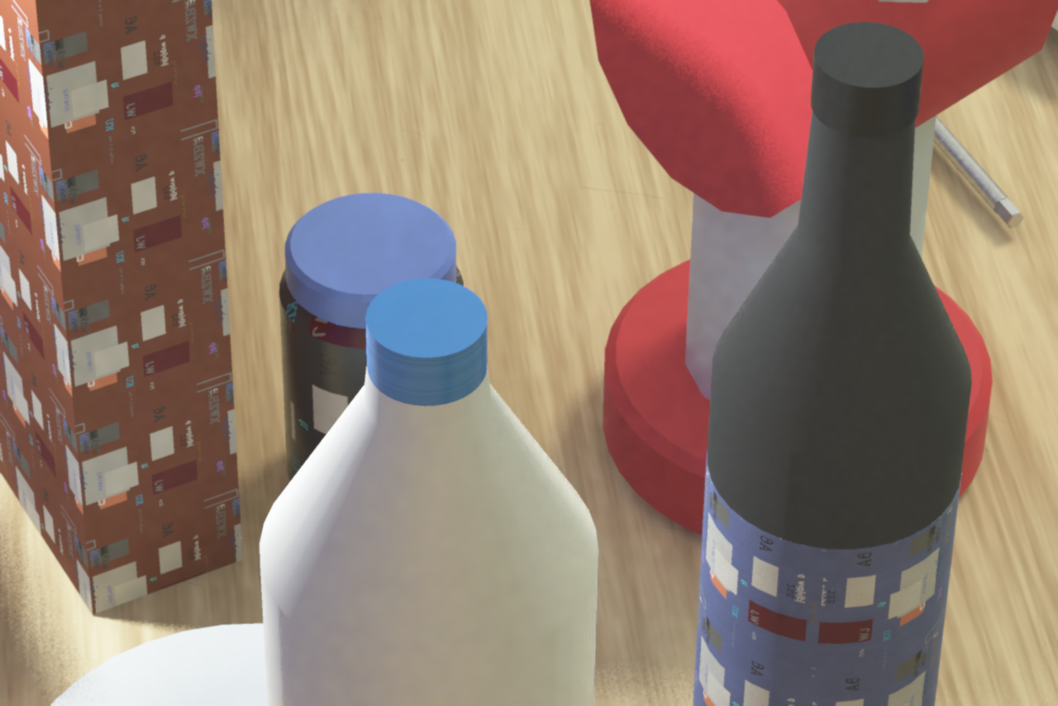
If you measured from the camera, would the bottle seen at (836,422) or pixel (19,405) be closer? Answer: the bottle seen at (836,422)
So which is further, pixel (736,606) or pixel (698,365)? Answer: pixel (698,365)
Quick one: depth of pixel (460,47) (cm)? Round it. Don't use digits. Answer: one hundred fifty-four centimetres
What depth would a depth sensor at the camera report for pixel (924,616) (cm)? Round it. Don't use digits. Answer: one hundred fourteen centimetres
